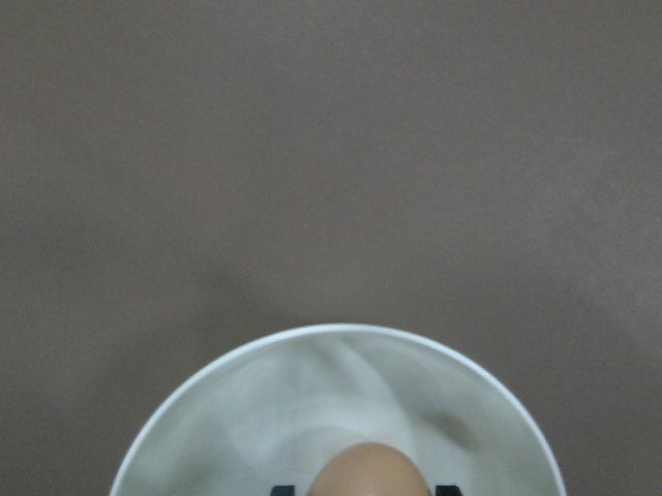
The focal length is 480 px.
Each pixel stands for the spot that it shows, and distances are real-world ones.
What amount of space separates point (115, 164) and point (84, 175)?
0.01m

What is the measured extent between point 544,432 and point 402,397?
56mm

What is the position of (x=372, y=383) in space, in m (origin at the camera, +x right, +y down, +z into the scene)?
(0.014, 0.045, 0.162)

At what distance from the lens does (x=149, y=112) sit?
0.524 feet

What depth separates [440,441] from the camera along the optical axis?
0.16 meters

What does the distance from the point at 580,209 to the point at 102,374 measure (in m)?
0.17

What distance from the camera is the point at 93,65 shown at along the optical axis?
0.16 m

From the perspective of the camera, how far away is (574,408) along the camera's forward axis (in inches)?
6.81

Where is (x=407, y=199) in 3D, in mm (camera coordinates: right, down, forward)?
(26, -18, 166)

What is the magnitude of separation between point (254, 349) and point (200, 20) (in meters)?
0.11

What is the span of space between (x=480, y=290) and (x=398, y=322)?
31mm

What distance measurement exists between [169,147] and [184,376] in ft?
0.26

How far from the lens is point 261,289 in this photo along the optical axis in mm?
165

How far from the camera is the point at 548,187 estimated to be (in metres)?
0.17

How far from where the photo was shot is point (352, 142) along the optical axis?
0.16 meters

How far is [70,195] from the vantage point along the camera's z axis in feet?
0.53

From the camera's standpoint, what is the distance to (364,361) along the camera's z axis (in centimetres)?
16.1

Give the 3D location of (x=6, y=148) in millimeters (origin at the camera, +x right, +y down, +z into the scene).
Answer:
(-107, -34, 158)
